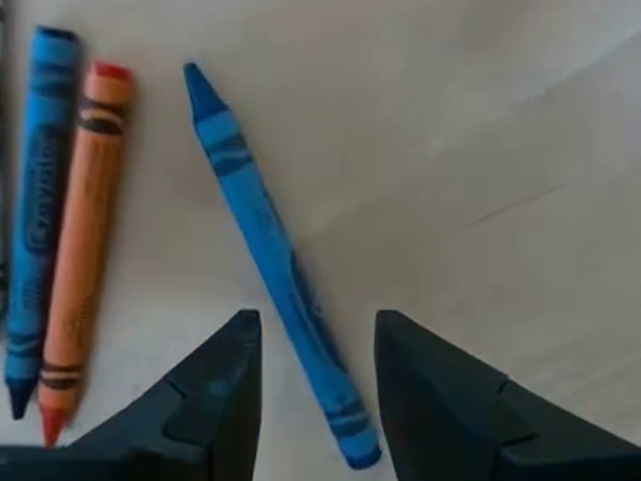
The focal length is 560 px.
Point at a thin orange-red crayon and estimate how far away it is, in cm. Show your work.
Pixel: (108, 81)
Edges: (58, 251), (105, 259)
Size in pixels = √((105 - 58)² + (259 - 251)²) = 48 px
Actual size ≈ 1.0 cm
Depth = focal length · actual size / size in pixels = 560 · 1.0 / 48 = 11.7 cm
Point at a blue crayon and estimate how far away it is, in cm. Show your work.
Pixel: (214, 120)
Edges: (188, 66), (369, 465)
Size in pixels = √((369 - 188)² + (465 - 66)²) = 438 px
Actual size ≈ 9.2 cm
Depth = focal length · actual size / size in pixels = 560 · 9.2 / 438 = 11.8 cm
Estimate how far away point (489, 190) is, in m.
0.11
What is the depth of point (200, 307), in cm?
12.5
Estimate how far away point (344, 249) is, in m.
0.12
